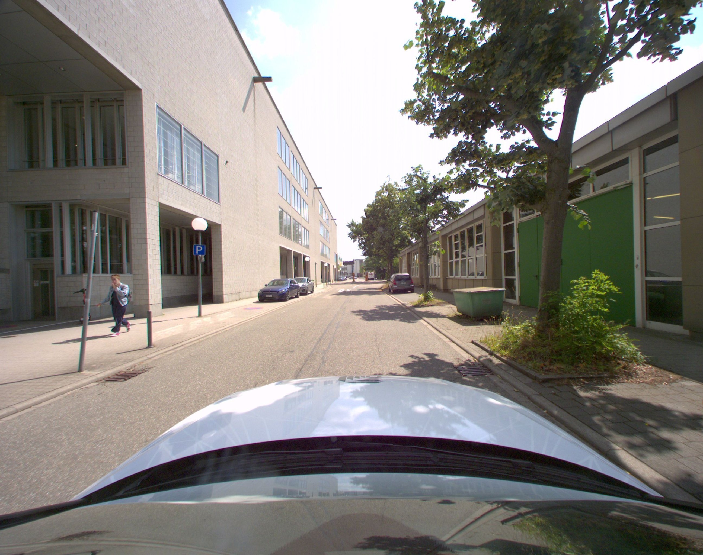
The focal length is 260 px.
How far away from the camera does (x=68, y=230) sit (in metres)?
10.6

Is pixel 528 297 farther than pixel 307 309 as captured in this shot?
No

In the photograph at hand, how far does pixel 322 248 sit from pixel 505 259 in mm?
47782

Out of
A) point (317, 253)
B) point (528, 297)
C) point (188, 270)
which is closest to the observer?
point (528, 297)

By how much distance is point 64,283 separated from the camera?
10.5 metres

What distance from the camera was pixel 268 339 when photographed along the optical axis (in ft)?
21.8

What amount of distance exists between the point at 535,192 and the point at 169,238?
723 inches

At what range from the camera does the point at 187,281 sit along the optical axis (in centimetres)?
1663

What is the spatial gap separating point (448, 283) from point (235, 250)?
1524 centimetres

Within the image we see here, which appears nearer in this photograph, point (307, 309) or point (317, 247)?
point (307, 309)

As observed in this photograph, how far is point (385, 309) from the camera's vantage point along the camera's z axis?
11.7 m

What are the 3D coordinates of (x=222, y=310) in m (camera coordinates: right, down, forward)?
(-6.59, 1.66, 12.93)

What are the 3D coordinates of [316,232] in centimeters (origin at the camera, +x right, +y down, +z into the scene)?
(-759, -824, 5063)

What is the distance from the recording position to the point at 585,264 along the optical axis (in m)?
7.68

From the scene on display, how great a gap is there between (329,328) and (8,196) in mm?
14272

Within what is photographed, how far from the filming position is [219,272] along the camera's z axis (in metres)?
15.9

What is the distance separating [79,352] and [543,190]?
32.4 feet

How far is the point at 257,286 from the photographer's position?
2113 cm

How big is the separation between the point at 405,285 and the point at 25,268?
65.8 ft

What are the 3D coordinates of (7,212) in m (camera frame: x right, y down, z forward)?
(-13.89, -2.48, 10.47)

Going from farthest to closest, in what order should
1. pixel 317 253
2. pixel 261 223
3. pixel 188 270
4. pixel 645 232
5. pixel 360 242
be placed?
pixel 360 242, pixel 317 253, pixel 261 223, pixel 188 270, pixel 645 232

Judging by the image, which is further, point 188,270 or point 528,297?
point 188,270

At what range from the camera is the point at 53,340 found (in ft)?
22.5
